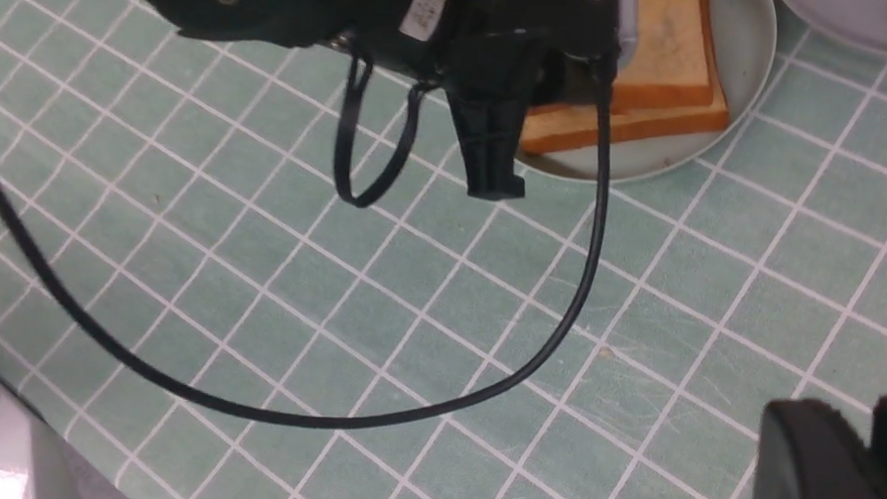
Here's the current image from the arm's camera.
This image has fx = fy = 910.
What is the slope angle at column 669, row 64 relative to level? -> 4°
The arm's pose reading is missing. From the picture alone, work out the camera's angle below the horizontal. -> 61°
